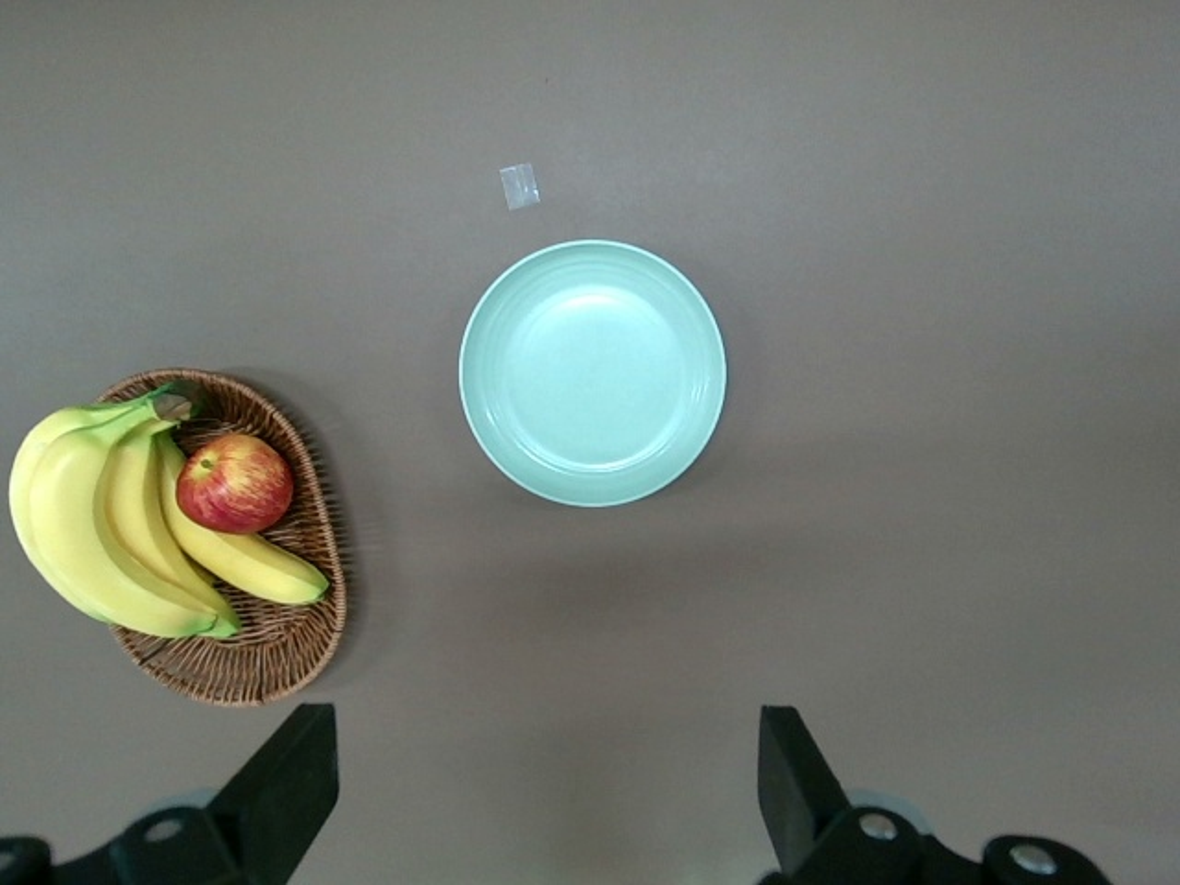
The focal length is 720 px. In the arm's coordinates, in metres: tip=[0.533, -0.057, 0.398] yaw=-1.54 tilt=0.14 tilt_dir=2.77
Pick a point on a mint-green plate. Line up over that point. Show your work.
Mint-green plate: pixel (592, 358)
Going straight down, the gripper lands at: (610, 419)
Gap right in the picture ≈ -0.014 m
Gap up in the picture ≈ 0.046 m
Picture right, in the arm's axes = (cos(yaw), sin(yaw)) = (cos(-1.54), sin(-1.54)) = (0.031, -1.000)
Picture up, in the arm's axes = (-sin(yaw), cos(yaw)) = (1.000, 0.031)
Move = gap right * picture right + gap up * picture up = -0.014 * (0.031, -1.000) + 0.046 * (1.000, 0.031) = (0.046, 0.015) m
Target = tip + move = (0.533, -0.057) + (0.046, 0.015) = (0.579, -0.042) m
Length of the move = sqrt(0.046^2 + 0.015^2) = 0.048 m
Lined up before moving (within 0.02 m)? 0.048 >= 0.02, so no
